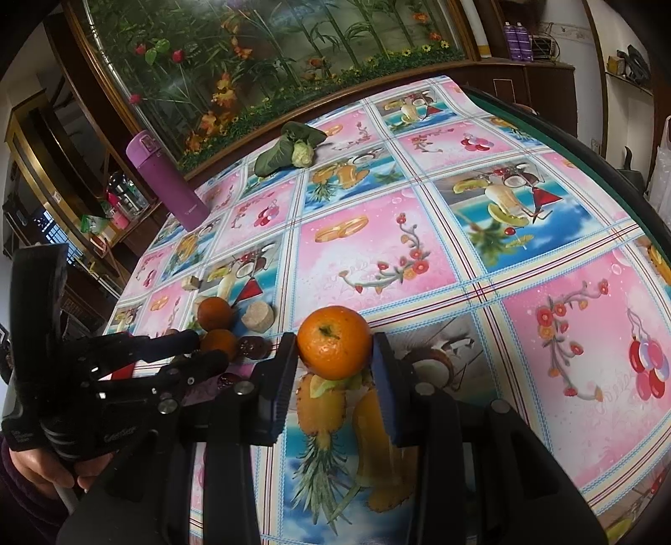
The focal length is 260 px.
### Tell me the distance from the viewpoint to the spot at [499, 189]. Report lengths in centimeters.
That's 19.1 centimeters.

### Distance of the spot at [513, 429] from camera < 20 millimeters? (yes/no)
No

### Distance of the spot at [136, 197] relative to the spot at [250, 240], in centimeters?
172.7 centimeters

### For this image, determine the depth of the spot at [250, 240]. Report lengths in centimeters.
Looks like 31.0 centimeters.

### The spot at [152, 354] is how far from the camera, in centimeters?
About 16.1 centimeters from the camera.

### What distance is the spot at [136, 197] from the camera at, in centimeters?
Depth: 136.4 centimeters.

